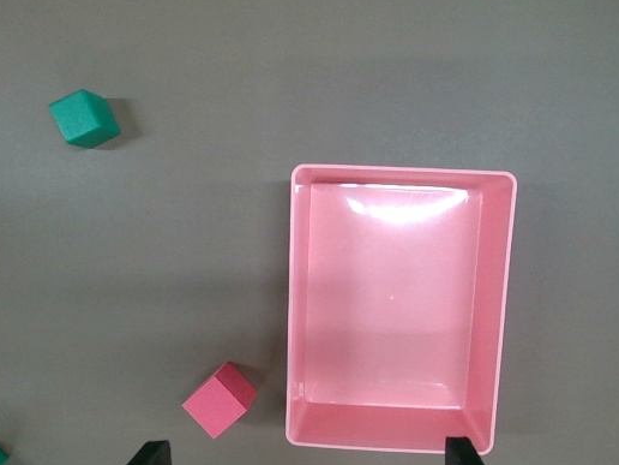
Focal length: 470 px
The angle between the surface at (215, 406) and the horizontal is 0°.
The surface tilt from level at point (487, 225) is 83°.
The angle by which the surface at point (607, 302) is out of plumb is 90°.
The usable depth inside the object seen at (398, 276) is 0.094m.
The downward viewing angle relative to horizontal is 83°.
